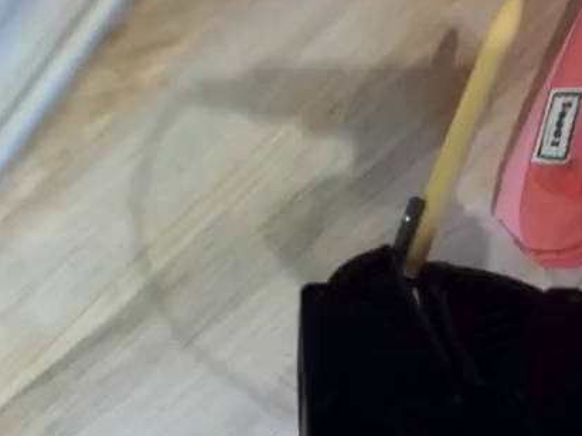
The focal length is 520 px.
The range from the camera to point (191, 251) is 0.323 meters.
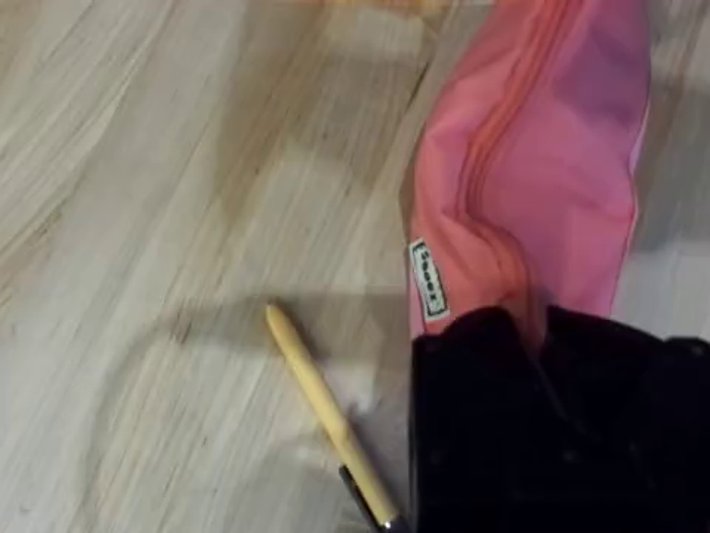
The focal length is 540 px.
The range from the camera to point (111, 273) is 0.272 meters.
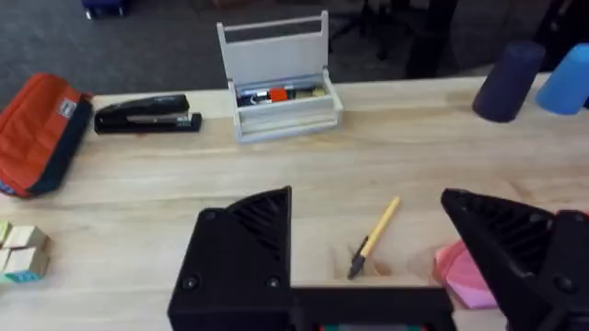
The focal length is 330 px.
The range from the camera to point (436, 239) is 0.443 meters.
